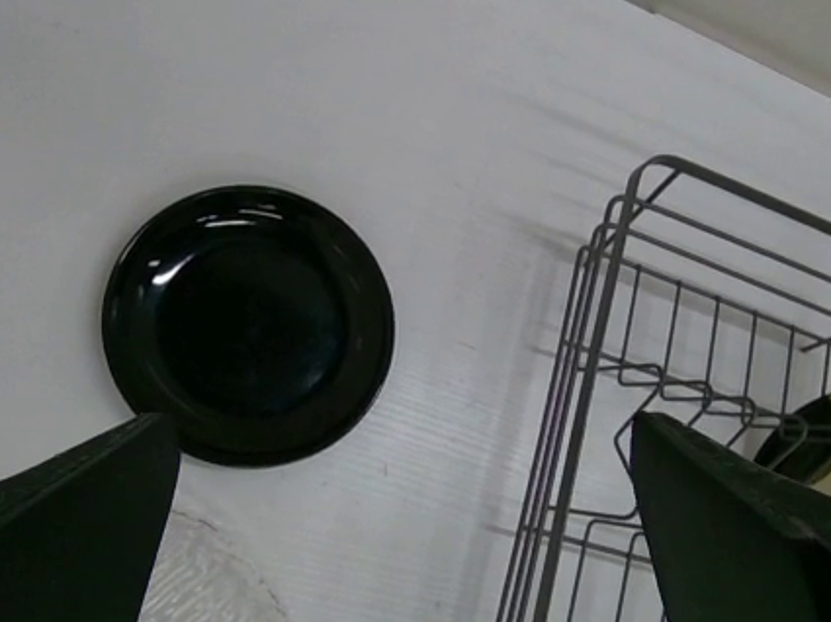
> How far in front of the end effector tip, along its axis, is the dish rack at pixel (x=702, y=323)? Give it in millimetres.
I'd say 249 mm.
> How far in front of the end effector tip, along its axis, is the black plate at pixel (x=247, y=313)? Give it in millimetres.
I'd say 189 mm.
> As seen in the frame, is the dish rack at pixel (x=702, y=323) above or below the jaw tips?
The dish rack at pixel (x=702, y=323) appears above the jaw tips in the frame.
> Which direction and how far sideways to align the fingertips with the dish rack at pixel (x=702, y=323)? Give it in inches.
For the dish rack at pixel (x=702, y=323): 7.5 in to the right.
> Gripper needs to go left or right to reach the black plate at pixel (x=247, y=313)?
Left for the black plate at pixel (x=247, y=313).
